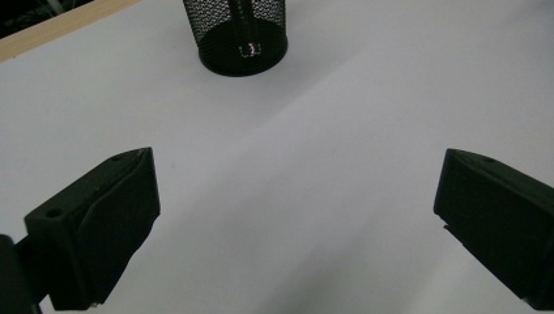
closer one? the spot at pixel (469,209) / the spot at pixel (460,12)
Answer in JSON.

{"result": "spot at pixel (469,209)"}

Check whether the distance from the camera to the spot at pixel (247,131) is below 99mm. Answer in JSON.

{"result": false}

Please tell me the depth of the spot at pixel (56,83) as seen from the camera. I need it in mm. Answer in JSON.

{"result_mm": 251}

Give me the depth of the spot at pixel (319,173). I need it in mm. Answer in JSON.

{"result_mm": 185}

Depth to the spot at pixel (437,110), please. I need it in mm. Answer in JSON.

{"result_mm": 209}

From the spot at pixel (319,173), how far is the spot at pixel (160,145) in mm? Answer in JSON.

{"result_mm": 115}

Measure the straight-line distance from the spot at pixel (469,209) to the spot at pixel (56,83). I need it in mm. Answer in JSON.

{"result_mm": 315}

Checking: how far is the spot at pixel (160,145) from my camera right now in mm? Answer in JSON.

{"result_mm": 205}

